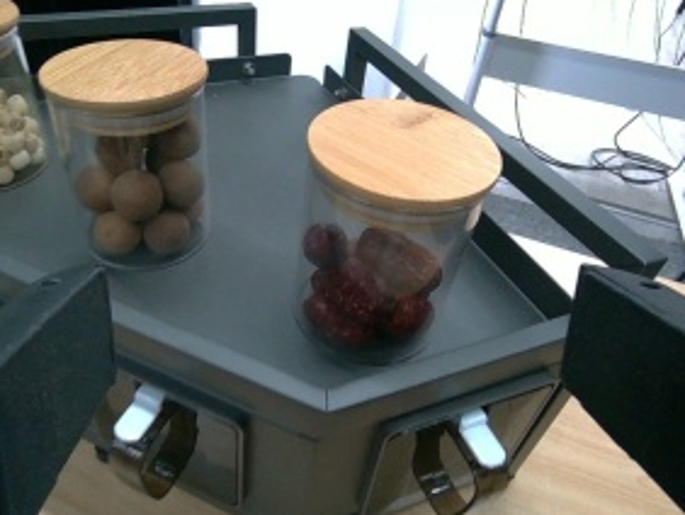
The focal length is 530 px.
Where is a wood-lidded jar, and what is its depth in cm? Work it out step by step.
Location: (404, 161)
Edge pixels: (305, 226), (468, 237)
Size in the image = √((468 − 305)² + (237 − 226)²) = 163 px
True size ≈ 5.4 cm
Depth = focal length × true size / size in the image = 530 × 5.4 / 163 = 17.6 cm
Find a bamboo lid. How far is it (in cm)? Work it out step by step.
Location: (125, 76)
Edge pixels: (40, 77), (205, 77)
Size in the image = 205 − 40 = 165 px
True size ≈ 6.1 cm
Depth = focal length × true size / size in the image = 530 × 6.1 / 165 = 19.6 cm
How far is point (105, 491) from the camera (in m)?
0.276
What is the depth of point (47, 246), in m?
0.248
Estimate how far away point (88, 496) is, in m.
0.274
